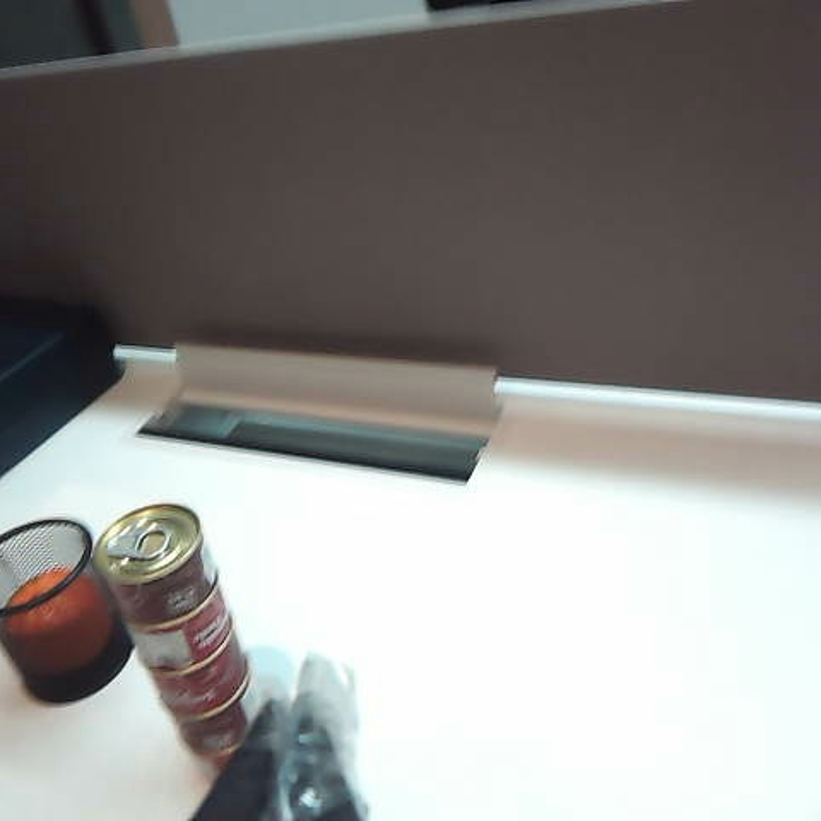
Operator: Give the distance from the end effector fingertips to the can located at (151, 556). Report lengths in centimeters. Return JSON.
Robot: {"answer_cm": 31.4}
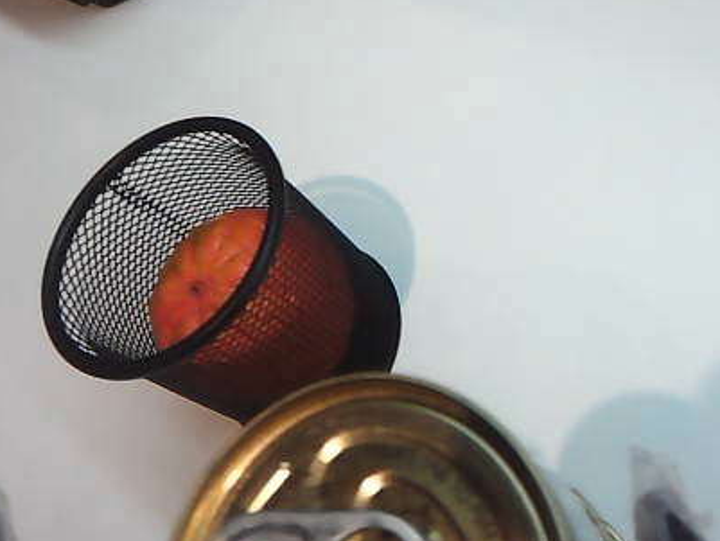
Operator: Give the distance from the end effector fingertips to the can. Report lengths in centimeters. Return JSON.
Robot: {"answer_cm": 1.0}
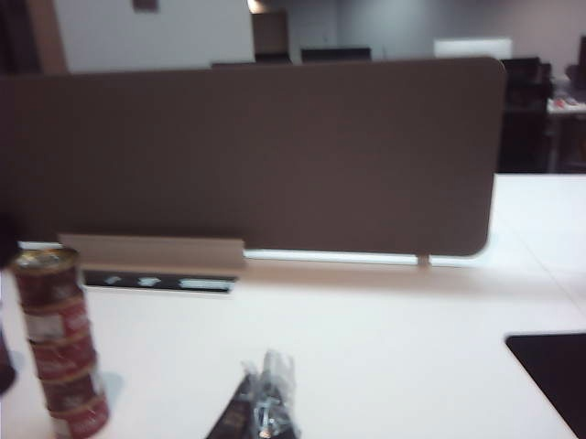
Operator: Give the distance from the end effector fingertips to the can located at (48, 274). Report lengths in centimeters. Return JSON.
Robot: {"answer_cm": 33.7}
